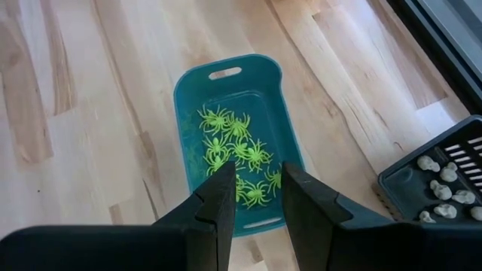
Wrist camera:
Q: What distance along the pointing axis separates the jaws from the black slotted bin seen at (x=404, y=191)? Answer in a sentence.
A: Ignoring sideways offset, the black slotted bin seen at (x=404, y=191) is ahead of the fingertips along the approach axis by 4.5 inches.
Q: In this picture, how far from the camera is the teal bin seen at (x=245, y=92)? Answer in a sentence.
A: In this image, the depth of the teal bin seen at (x=245, y=92) is roughly 10.9 inches.
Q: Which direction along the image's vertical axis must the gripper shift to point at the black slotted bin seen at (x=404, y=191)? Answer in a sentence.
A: In the wrist camera frame, the gripper points at the black slotted bin seen at (x=404, y=191) by going down.
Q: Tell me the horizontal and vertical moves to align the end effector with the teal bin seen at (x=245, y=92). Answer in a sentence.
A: You point straight at the teal bin seen at (x=245, y=92) after moving 0.2 inches to the left and 0.0 inches up.
